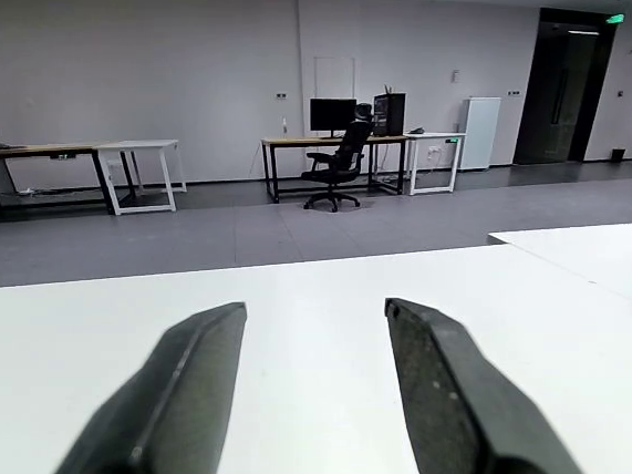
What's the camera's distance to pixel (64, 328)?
~31.1 centimeters.
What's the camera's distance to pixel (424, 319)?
~7.3 centimeters.
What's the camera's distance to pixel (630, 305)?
~30.0 centimeters.
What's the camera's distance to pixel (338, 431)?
~19.0 centimeters.
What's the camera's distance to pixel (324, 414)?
~20.3 centimeters.
